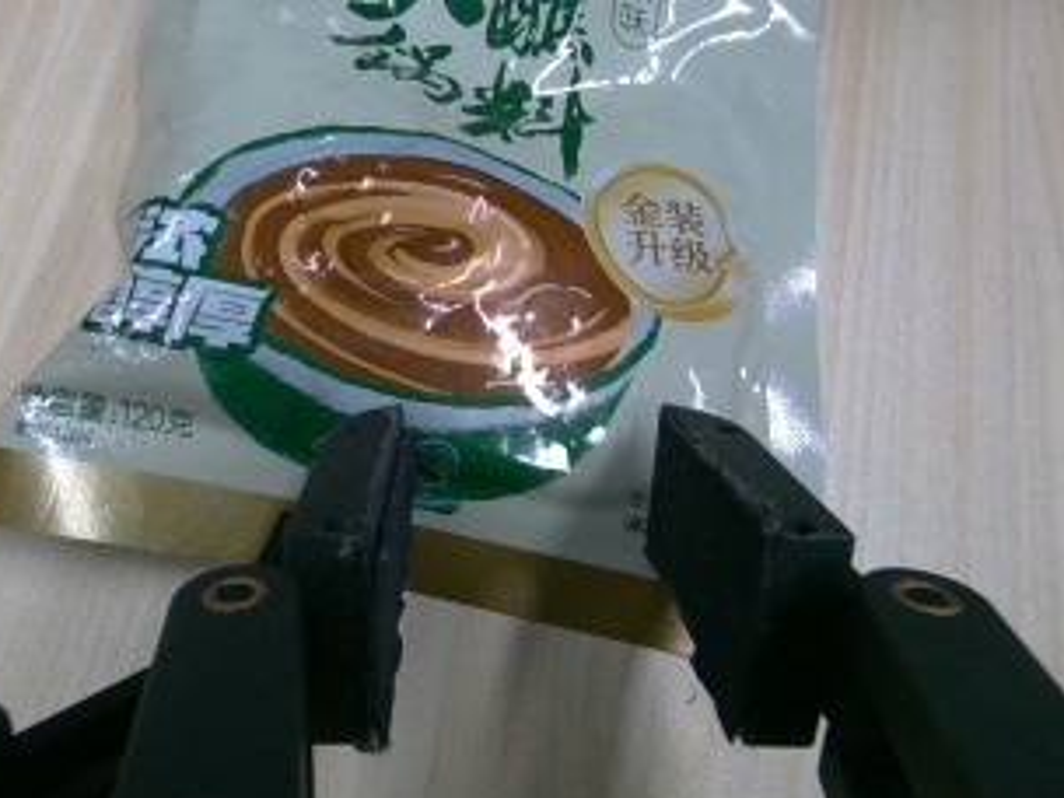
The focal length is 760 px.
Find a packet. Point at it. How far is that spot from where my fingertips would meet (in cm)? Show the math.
Where the fingertips would meet: at (530, 470), depth ≈ 11.4 cm
Packet: at (467, 197), depth ≈ 11.4 cm
Forward = object depth - fingertip depth = 11.4 - 11.4 = 0.0 cm
Right of the fingertips ≈ -0.9 cm
Down from the fingertips ≈ -4.1 cm
Distance = √(forward² + right² + down²) = √(0.0² + (-0.9)² + (-4.1)²) = 4.2 cm
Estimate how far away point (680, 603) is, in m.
0.086
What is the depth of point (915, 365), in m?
0.128
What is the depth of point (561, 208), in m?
0.117
